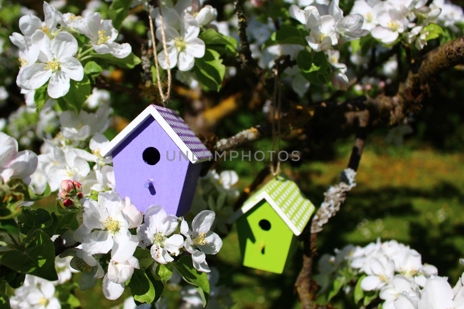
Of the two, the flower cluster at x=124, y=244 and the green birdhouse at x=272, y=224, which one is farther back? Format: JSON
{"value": "green birdhouse"}
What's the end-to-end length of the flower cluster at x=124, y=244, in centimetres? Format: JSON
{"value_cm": 9.2}
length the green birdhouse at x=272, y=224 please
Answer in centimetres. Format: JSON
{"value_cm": 7.4}
